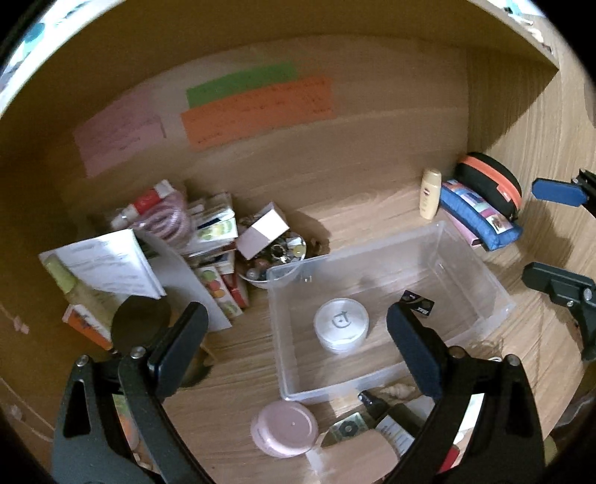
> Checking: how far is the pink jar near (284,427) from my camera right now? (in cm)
15.0 centimetres or so.
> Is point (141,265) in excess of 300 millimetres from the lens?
Nope
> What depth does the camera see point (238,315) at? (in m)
About 0.313 metres from the camera.
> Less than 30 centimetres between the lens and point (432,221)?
Nope
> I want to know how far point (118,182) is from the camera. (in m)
That's 0.250 metres.
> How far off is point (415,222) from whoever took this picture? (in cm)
Estimated at 40.0 centimetres.
